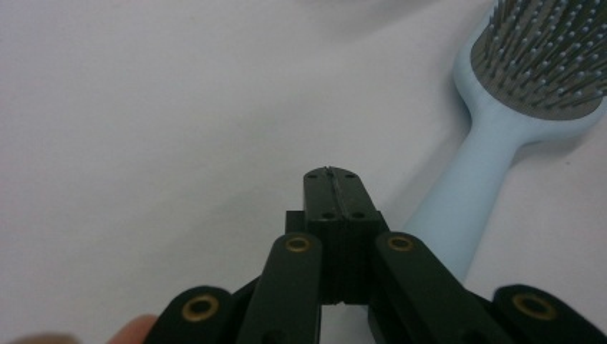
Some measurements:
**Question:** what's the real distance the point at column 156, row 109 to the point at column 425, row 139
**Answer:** approx. 14 centimeters

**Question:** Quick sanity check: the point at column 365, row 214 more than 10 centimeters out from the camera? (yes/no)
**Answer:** no

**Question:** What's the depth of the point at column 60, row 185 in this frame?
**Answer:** approx. 15 centimeters

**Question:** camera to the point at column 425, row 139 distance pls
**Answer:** approx. 16 centimeters

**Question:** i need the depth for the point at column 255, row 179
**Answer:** approx. 15 centimeters

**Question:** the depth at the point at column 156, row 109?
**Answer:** approx. 17 centimeters

